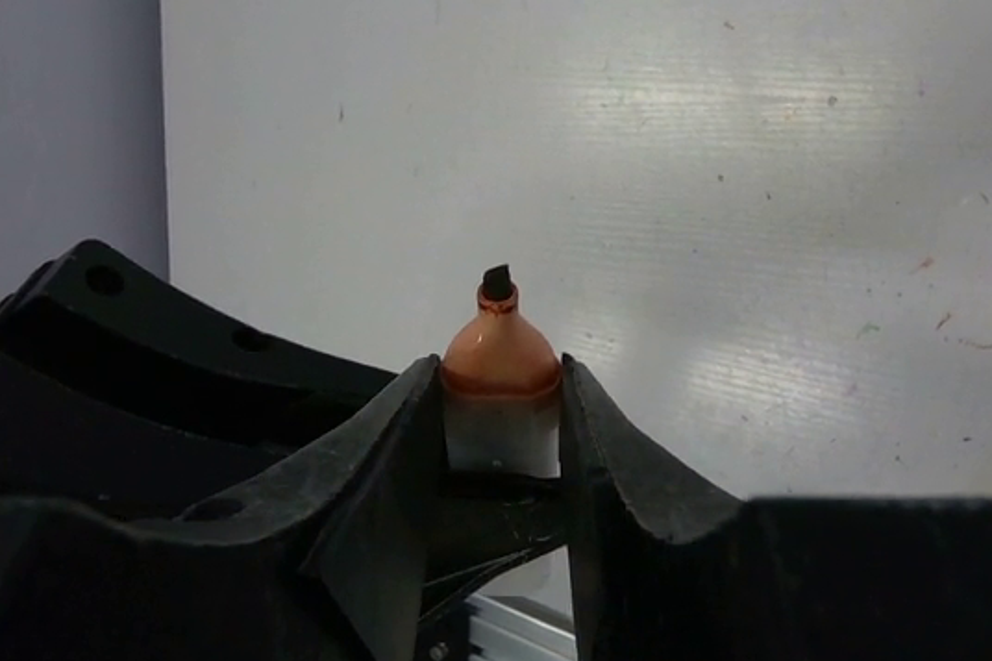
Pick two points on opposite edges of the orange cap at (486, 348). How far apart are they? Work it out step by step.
Real size: about 1.9 cm
Edge pixels: (442, 373), (531, 325)
Size in the image = sqrt((531 - 442)^2 + (373 - 325)^2) = 101 px
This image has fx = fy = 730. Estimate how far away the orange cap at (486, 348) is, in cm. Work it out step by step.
Depth = focal length * real size / size in the image = 730 * 1.9 / 101 = 13.7 cm
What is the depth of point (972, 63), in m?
0.309
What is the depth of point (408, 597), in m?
0.104
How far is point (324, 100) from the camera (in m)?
0.522
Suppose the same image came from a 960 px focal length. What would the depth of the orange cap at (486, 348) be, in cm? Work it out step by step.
Depth = focal length * real size / size in the image = 960 * 1.9 / 101 = 18.1 cm
